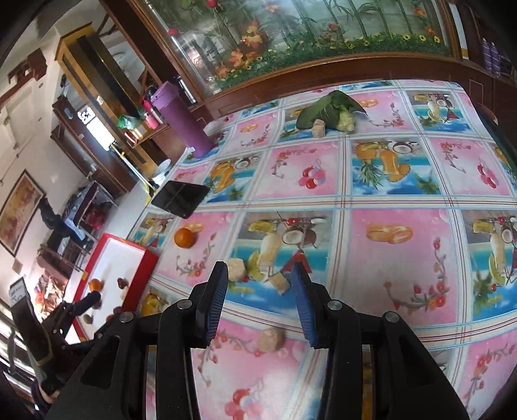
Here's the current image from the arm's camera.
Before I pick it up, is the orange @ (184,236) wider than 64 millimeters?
no
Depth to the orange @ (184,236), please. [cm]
28.6 centimeters
